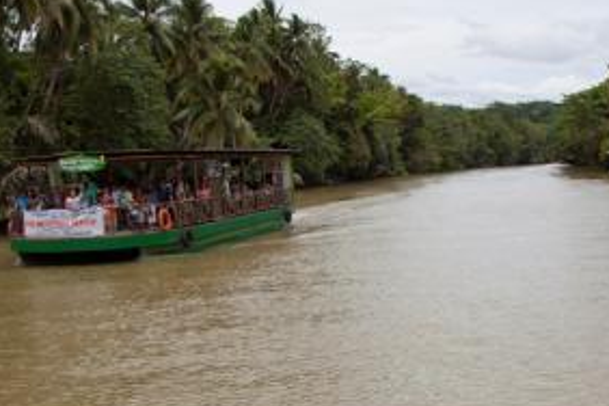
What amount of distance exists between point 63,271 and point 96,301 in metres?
4.90

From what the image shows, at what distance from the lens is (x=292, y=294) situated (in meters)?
15.3

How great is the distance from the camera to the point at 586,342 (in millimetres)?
10279

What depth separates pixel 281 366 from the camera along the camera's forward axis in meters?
10.0

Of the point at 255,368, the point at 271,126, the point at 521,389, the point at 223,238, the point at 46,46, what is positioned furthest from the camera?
the point at 271,126

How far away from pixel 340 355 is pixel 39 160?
13271 mm

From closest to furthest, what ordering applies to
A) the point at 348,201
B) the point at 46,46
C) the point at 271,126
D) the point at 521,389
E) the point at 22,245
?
the point at 521,389, the point at 22,245, the point at 46,46, the point at 348,201, the point at 271,126

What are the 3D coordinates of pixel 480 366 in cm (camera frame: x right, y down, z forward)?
(177, 164, 943)

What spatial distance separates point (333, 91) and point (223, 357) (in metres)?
58.2

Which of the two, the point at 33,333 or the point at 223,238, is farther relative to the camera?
the point at 223,238

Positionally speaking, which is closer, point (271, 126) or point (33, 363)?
point (33, 363)

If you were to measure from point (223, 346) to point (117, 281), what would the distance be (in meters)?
7.29

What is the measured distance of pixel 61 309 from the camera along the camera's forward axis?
14921 mm

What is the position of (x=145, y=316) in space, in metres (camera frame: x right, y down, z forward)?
(-2.32, 1.66, 13.89)

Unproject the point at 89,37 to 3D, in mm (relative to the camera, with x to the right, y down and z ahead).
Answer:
(-7864, -6027, 35309)

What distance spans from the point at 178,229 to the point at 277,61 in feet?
124

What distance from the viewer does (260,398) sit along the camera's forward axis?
8711mm

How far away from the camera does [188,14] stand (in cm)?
4682

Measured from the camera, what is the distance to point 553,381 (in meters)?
8.66

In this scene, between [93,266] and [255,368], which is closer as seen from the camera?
[255,368]

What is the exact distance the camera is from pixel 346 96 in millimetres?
71218

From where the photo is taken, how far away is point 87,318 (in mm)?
13972

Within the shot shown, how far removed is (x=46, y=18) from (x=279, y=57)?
28027 millimetres
